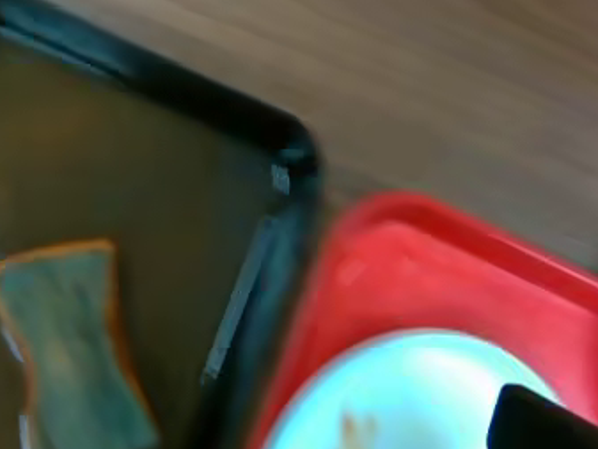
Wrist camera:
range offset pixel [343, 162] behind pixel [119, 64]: 2.0 inches
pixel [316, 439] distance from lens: 11.6 inches
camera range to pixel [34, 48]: 10.2 inches
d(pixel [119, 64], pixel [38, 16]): 1.7 inches
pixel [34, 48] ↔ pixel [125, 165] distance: 2.8 inches
